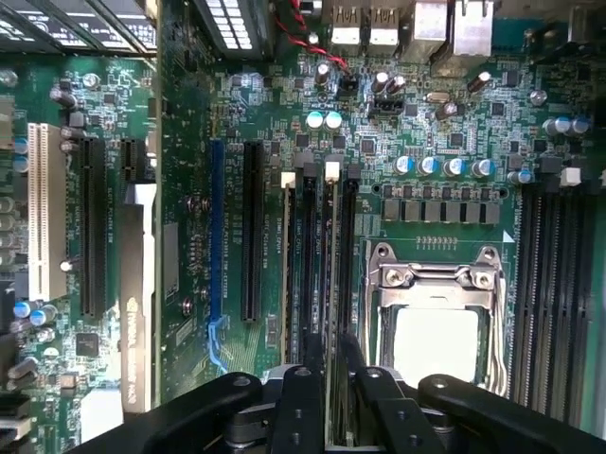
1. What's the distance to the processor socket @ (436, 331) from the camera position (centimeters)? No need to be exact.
19 centimeters
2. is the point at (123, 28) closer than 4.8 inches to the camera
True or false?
false
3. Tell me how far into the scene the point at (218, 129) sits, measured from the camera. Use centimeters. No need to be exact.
19 centimeters
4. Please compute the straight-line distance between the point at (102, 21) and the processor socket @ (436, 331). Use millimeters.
210 millimeters
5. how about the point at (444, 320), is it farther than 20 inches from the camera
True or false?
false
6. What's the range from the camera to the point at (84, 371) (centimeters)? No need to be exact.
20 centimeters
